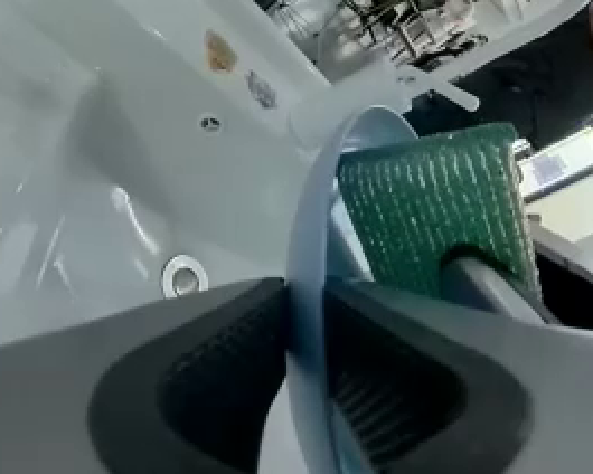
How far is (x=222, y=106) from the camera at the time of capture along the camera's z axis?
0.866 ft

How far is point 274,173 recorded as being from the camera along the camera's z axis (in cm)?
33.6

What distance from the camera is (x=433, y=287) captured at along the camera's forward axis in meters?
0.144

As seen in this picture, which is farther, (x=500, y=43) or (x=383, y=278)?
(x=500, y=43)

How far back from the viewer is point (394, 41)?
10.151 ft

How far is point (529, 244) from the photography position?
11.9 centimetres

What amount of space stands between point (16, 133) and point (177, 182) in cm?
17.3

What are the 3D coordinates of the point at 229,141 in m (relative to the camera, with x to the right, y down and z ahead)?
(-0.062, -0.084, 0.297)

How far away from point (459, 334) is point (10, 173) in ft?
0.715

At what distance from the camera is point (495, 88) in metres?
0.829

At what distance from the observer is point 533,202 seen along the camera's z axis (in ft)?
14.702

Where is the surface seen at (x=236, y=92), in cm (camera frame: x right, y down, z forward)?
(-5.3, -12.0, 26.6)

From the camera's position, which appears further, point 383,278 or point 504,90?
point 504,90

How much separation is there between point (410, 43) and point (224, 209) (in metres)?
3.577

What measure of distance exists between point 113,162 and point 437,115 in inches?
37.17

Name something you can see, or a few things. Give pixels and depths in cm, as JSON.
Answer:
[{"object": "plate", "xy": [312, 220], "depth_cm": 11.4}]

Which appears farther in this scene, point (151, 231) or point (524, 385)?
point (151, 231)

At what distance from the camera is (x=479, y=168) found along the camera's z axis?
0.362 feet
